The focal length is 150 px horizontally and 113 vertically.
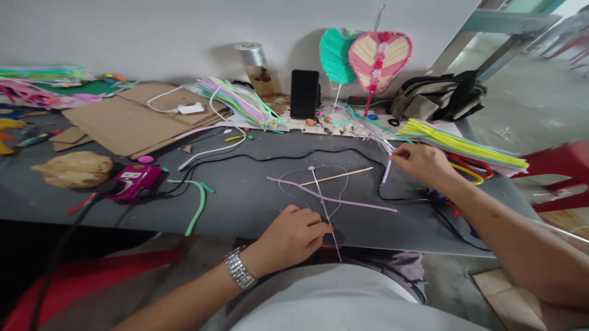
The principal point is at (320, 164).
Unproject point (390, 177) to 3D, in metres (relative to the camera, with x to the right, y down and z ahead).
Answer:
(0.171, 0.042, 0.365)

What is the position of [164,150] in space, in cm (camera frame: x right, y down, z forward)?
(-41.7, -5.1, 40.0)

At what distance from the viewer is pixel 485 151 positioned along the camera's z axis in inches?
14.98

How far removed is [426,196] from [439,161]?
138 mm

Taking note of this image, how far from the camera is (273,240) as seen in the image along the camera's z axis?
21.5 cm

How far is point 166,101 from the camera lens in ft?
1.54

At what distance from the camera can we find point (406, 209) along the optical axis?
1.046ft

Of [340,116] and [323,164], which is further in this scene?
[340,116]

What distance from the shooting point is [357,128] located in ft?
1.51

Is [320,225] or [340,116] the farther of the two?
[340,116]

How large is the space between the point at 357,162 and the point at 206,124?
455 mm

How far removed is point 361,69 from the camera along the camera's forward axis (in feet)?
1.31

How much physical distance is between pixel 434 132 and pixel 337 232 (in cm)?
41.2

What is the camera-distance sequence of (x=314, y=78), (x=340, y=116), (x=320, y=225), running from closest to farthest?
(x=320, y=225) → (x=314, y=78) → (x=340, y=116)

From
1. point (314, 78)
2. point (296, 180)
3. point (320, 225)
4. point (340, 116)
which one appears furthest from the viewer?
point (340, 116)

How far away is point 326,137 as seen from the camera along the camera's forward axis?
0.44 metres

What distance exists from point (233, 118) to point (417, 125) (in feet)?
1.75

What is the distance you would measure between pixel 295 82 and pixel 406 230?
555mm

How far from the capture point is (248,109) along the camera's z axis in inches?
16.07

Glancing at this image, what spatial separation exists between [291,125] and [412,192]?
401 millimetres

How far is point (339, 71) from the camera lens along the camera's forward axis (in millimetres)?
411

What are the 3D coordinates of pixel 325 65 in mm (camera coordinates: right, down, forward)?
(14, -356, 407)
